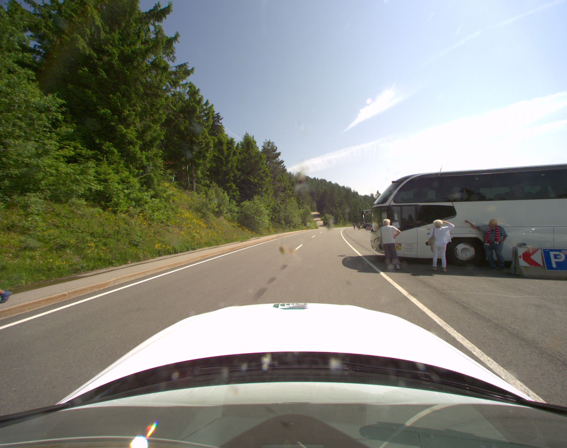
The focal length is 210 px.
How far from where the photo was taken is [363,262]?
326 inches

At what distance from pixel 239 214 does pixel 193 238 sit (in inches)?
626

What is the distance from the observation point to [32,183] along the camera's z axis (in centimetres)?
846

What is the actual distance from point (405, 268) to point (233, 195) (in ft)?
91.3

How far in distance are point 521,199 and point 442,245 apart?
3178 millimetres

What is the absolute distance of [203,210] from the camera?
20.9 m

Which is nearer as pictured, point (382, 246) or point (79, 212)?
point (382, 246)

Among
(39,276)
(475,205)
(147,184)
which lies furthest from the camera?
(147,184)

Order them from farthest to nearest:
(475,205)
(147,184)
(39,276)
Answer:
1. (147,184)
2. (475,205)
3. (39,276)

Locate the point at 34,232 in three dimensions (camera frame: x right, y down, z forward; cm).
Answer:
(-863, 33, 723)

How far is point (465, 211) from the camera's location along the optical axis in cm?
737

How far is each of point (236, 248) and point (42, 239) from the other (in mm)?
8122

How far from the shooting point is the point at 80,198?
34.0 ft

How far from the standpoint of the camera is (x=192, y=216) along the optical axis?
1783 cm

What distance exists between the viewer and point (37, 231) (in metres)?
7.28

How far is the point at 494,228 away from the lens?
6844 mm

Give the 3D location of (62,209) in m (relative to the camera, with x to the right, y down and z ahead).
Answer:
(-9.28, -0.53, 8.74)

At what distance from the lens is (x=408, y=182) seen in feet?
25.7

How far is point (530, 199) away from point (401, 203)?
3.81 metres

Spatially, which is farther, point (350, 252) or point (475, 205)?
point (350, 252)

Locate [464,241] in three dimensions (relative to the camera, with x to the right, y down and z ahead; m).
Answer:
(6.16, 0.63, 7.39)

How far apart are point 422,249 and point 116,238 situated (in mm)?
12434

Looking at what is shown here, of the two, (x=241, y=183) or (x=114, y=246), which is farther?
(x=241, y=183)
